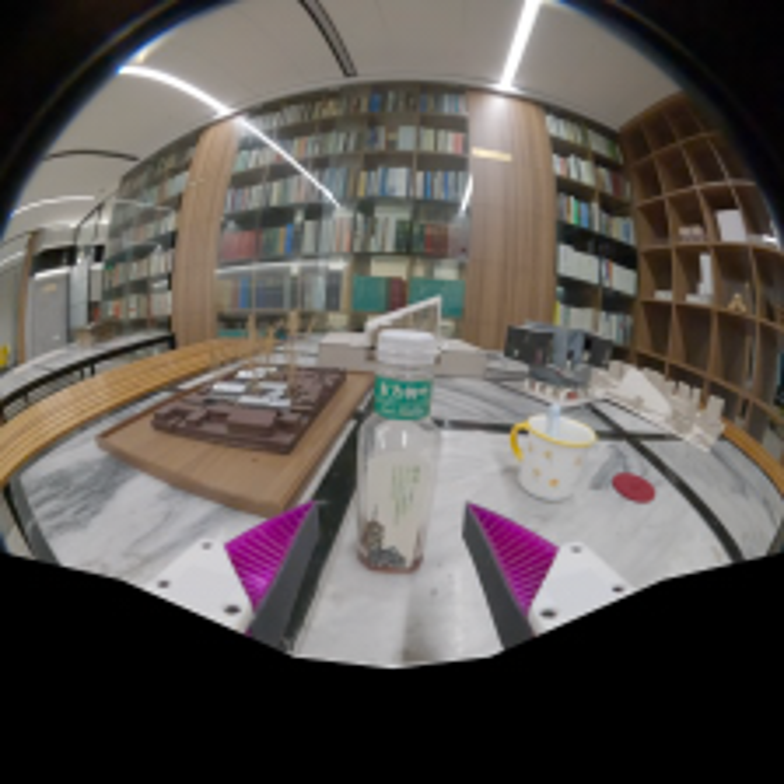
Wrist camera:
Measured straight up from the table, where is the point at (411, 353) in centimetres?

20 cm

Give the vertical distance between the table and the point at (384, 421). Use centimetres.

15 cm

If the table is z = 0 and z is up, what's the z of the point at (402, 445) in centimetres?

13 cm

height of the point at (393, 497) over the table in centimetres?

9 cm

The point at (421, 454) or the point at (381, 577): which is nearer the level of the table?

the point at (381, 577)

